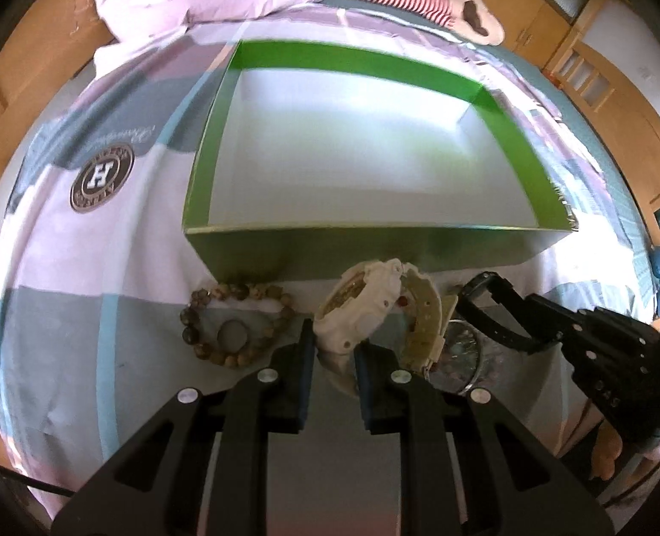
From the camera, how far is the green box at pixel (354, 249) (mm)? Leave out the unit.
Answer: 131
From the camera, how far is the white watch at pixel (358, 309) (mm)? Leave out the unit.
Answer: 100
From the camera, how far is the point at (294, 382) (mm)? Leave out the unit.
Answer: 78
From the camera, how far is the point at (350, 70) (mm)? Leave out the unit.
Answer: 207
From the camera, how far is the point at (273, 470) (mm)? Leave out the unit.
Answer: 123
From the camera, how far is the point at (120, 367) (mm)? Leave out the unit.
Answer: 123
